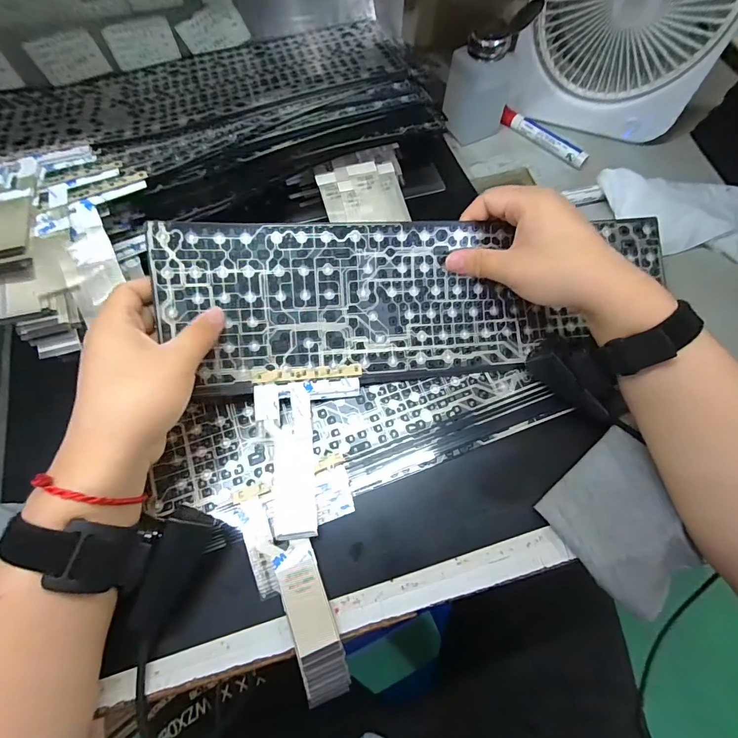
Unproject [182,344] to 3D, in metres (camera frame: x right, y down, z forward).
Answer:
(-0.125, -0.017, 0.265)

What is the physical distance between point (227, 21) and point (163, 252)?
27.7 centimetres

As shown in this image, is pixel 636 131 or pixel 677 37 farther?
pixel 636 131

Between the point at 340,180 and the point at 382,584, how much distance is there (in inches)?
13.67

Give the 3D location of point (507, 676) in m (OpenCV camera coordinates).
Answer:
(0.174, 0.389, 0.497)

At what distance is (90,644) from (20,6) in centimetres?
51.1

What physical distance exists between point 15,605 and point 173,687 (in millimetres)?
114

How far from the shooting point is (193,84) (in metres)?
0.380

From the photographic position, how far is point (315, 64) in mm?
377

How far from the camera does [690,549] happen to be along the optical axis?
0.287 metres

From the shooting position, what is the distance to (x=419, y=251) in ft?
1.063

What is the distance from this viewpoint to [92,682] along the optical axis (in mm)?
238

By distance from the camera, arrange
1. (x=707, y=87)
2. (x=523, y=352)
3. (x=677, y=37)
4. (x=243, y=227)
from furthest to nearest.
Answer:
1. (x=707, y=87)
2. (x=677, y=37)
3. (x=523, y=352)
4. (x=243, y=227)

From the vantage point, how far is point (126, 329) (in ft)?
0.848

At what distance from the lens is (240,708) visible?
1.456ft

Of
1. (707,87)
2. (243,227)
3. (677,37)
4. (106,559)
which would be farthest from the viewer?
(707,87)

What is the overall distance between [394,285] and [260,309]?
0.110m

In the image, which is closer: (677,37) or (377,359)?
(377,359)

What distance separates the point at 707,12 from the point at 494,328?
1.155 ft

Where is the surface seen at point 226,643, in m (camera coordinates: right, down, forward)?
(-0.096, 0.185, 0.266)

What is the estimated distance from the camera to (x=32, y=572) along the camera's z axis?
8.29 inches

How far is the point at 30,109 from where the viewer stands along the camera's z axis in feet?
1.241

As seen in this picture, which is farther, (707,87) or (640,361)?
(707,87)
